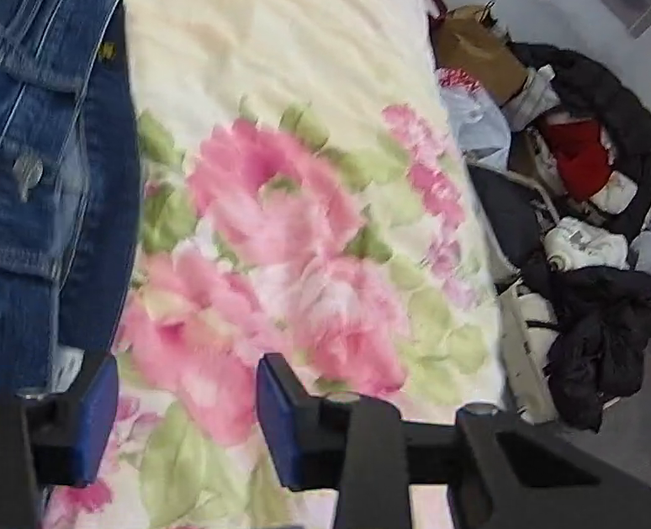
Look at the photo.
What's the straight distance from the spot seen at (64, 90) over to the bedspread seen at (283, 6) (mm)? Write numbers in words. two hundred sixty-two millimetres
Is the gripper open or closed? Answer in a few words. It is open
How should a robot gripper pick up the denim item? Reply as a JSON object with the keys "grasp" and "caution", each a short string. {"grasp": "pinch a fold or edge of the fabric and lift slowly", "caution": "avoid clamping on the metal button or catching the sheet underneath"}
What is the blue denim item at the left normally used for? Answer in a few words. Wearing as clothing
